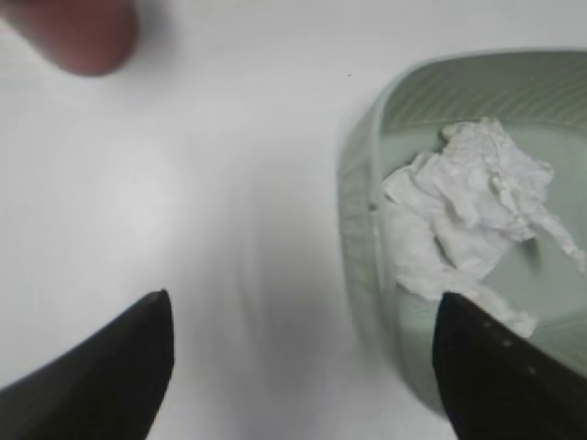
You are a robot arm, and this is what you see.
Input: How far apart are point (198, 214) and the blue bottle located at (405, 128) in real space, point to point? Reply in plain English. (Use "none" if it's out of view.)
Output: none
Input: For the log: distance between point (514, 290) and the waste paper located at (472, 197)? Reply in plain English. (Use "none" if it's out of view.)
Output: Estimated: 6.6 cm.
